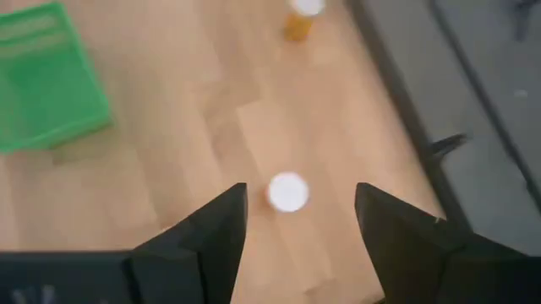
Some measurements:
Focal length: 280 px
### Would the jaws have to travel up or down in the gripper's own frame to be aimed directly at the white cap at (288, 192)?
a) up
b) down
b

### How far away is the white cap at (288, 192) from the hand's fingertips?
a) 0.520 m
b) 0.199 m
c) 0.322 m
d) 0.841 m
b

